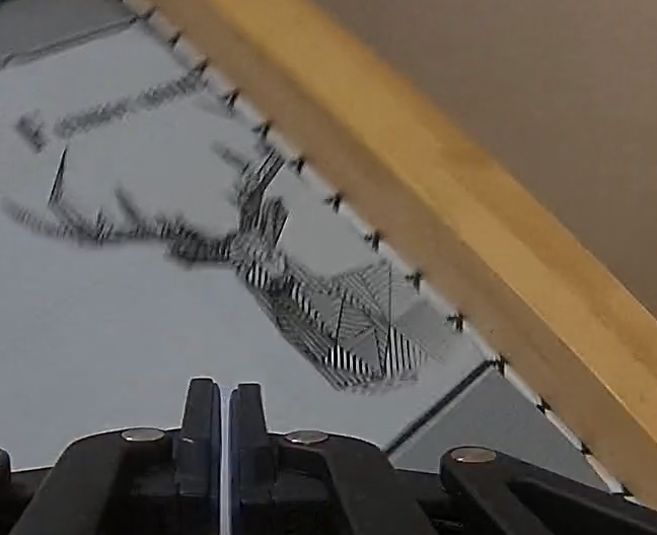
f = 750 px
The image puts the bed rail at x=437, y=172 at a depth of 405 millimetres.
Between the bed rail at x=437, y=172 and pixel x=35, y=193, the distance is 212 millimetres.
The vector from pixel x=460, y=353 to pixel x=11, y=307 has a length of 220 millimetres.
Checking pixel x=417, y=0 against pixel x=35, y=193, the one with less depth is pixel x=35, y=193.
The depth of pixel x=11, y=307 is 323 millimetres.
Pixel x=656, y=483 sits 338 millimetres from the camera.
